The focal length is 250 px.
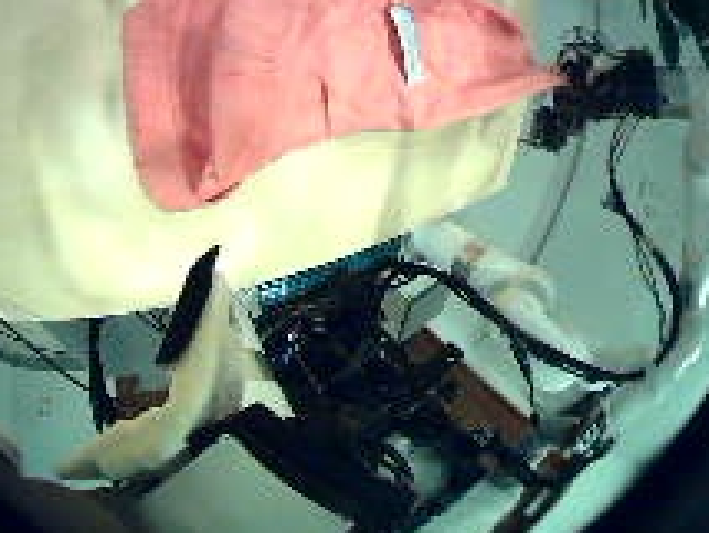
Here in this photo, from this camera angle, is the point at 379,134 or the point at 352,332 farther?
the point at 352,332

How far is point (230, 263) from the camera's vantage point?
0.923 ft

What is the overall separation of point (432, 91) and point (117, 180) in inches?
14.14

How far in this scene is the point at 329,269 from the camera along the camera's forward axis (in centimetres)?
48.3

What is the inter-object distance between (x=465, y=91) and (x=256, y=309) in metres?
0.467

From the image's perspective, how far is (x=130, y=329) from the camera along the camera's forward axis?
1.479ft

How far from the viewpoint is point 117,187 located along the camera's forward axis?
15.3 centimetres

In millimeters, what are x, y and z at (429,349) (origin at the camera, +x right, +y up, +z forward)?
(476, -555, 1682)

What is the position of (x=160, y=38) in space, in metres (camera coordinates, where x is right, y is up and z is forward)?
(-0.135, 0.144, 0.088)

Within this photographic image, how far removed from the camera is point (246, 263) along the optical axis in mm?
296

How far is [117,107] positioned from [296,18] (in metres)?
0.169

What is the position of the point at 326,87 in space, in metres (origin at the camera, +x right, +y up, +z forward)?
(-0.022, 0.158, 0.185)

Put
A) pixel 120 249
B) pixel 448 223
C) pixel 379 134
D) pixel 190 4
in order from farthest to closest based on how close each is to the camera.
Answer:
pixel 448 223
pixel 379 134
pixel 120 249
pixel 190 4

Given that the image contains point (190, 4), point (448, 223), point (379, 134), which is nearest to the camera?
point (190, 4)

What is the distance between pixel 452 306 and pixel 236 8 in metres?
1.817

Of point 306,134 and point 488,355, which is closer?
point 306,134

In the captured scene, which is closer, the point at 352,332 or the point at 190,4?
the point at 190,4

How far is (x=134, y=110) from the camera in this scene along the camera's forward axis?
11.2 cm

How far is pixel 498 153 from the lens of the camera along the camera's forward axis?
55.7 cm

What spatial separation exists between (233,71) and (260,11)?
53 millimetres

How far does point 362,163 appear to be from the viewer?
301 mm

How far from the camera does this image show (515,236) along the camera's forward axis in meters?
1.170

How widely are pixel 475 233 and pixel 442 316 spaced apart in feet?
2.179
